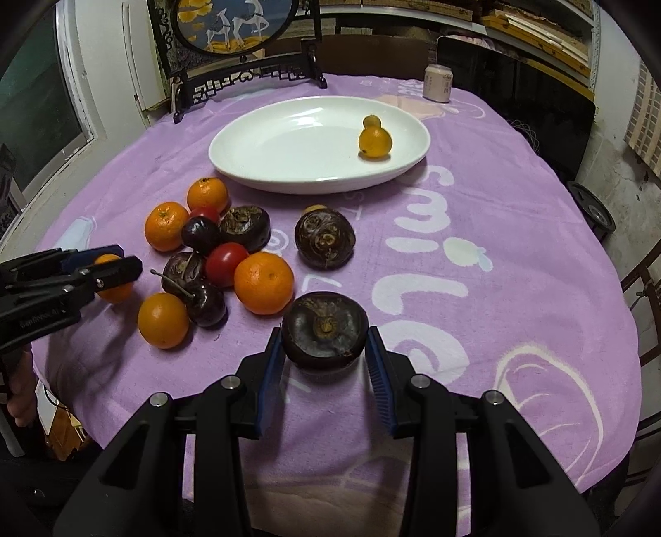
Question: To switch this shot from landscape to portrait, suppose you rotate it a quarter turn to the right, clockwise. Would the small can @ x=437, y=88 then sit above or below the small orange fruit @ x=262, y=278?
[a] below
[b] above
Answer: [a] below

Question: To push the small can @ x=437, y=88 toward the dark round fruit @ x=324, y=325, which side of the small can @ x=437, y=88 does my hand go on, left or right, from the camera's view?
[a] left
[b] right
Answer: [b] right

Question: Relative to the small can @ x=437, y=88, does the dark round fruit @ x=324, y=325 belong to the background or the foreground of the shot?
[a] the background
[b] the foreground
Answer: [b] the foreground

